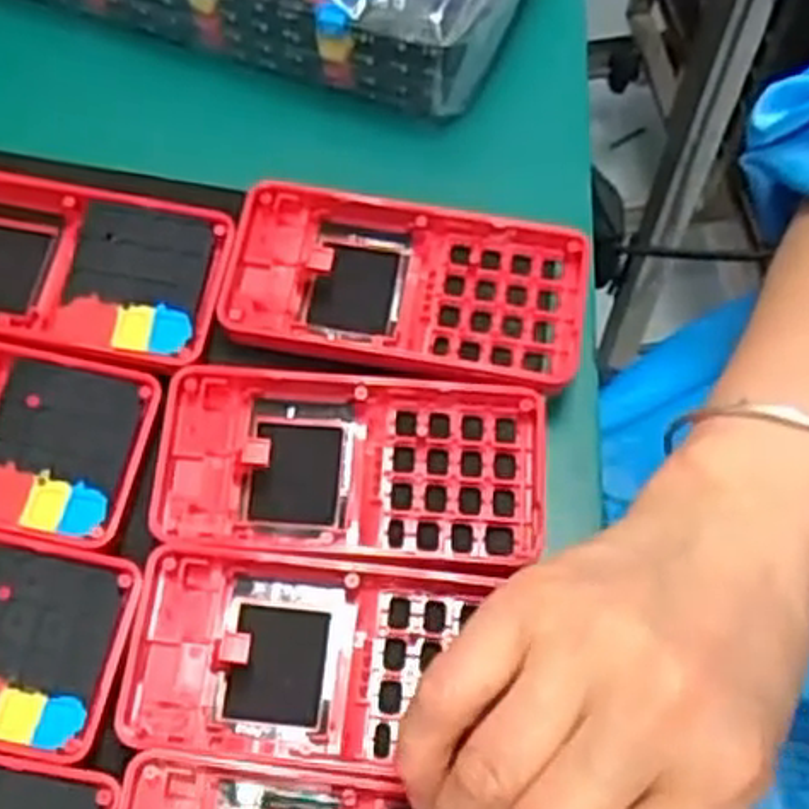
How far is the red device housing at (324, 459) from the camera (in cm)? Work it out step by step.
Opposite edges: (157, 449), (546, 488)
Physical size ≈ 12.6 cm
Size in pixels = sqrt((546 - 157)^2 + (488 - 449)^2) = 391 px
Focal length ≈ 1110 px
Distance = focal length * physical size / size in pixels = 1110 * 12.6 / 391 = 35.8 cm
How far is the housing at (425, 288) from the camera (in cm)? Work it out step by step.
Opposite edges: (227, 260), (586, 316)
Physical size ≈ 12.7 cm
Size in pixels = sqrt((586 - 227)^2 + (316 - 260)^2) = 363 px
Distance = focal length * physical size / size in pixels = 1110 * 12.7 / 363 = 38.8 cm
